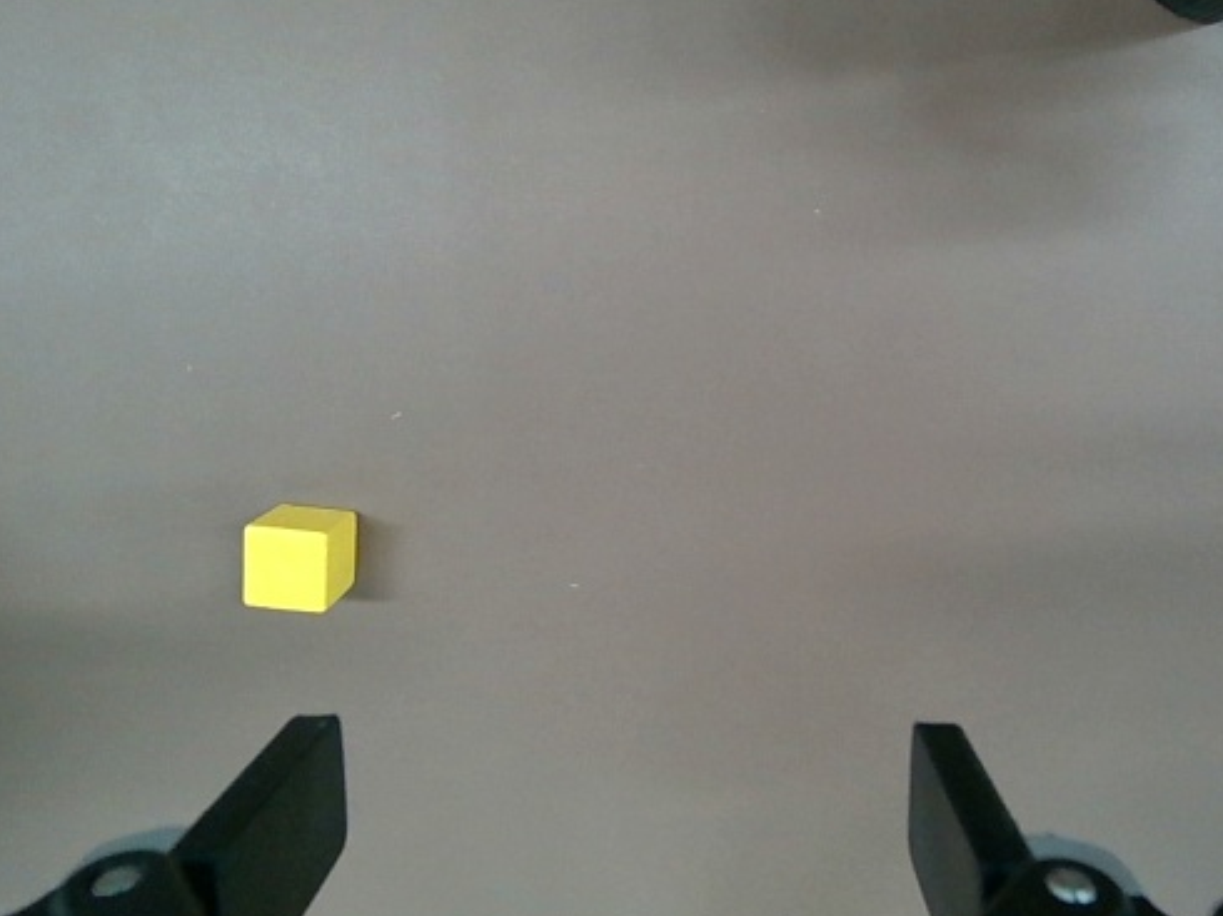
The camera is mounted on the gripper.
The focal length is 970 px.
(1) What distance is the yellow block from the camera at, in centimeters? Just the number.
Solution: 55.1
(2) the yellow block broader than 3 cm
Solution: Yes.
